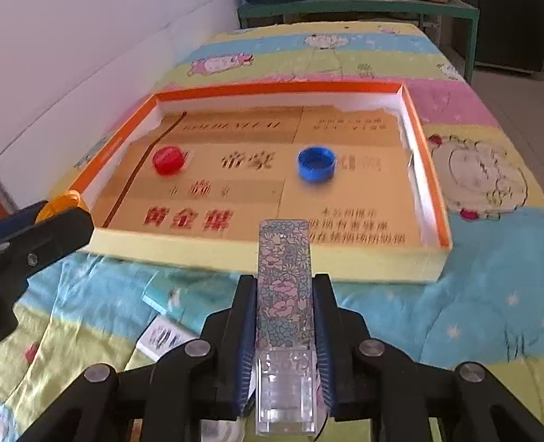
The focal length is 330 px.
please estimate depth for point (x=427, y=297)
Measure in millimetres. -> 181 millimetres
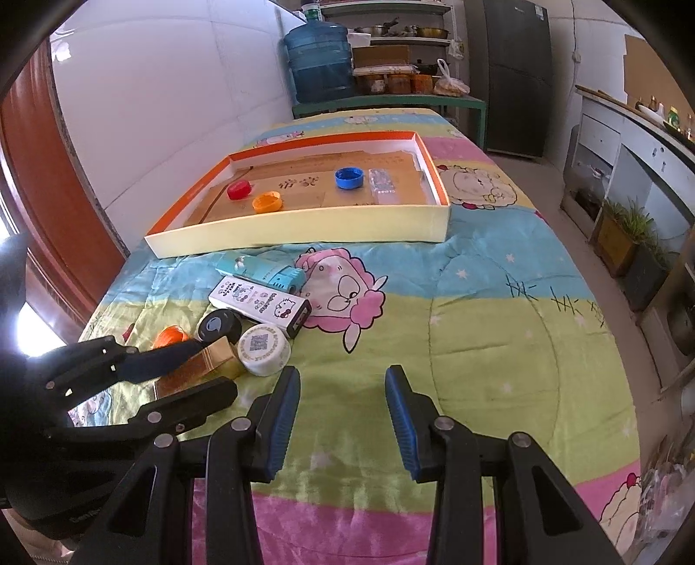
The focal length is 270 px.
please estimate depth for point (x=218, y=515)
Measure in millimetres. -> 41 millimetres
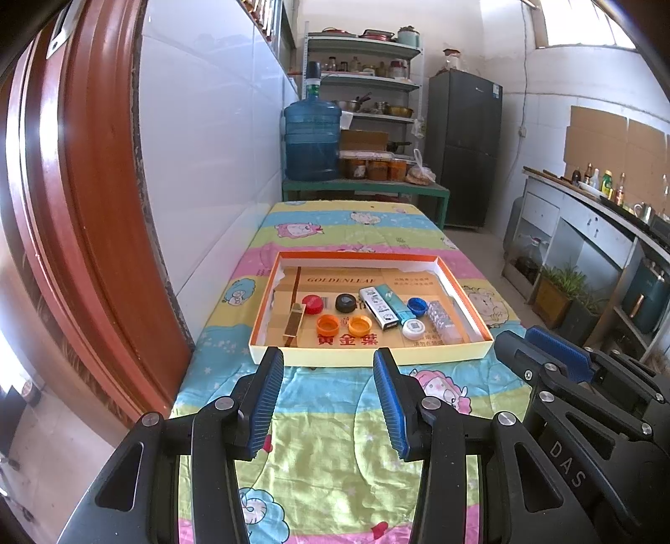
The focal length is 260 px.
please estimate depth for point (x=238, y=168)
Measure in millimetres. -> 475 millimetres
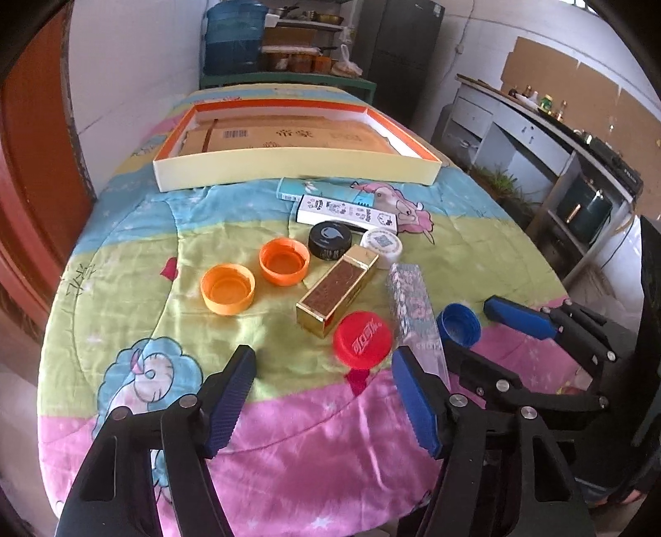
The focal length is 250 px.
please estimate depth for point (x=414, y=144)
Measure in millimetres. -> 288 millimetres
